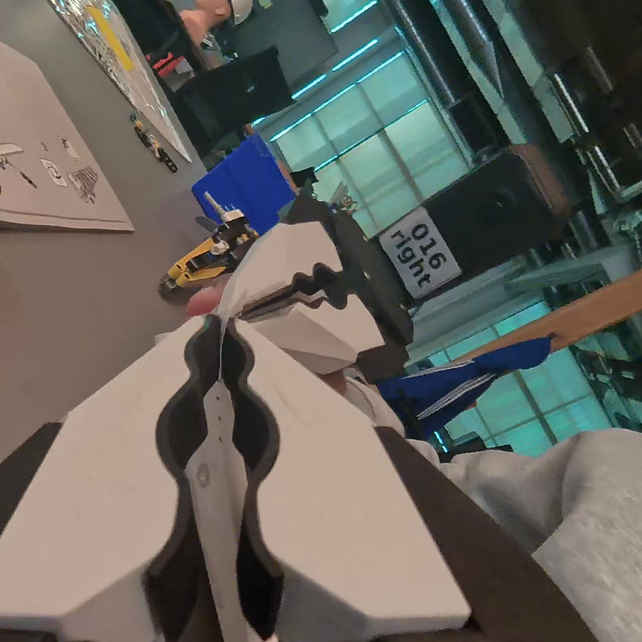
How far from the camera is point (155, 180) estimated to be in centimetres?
50.1

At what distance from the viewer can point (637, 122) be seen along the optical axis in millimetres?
4517

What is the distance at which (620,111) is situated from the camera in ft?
15.13

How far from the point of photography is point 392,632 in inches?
2.45

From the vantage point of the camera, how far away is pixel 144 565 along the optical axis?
0.209ft

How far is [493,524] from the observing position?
8.0cm

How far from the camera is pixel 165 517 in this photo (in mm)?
71

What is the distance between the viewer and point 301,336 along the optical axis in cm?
17.8

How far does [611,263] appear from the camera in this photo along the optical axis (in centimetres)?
444.0
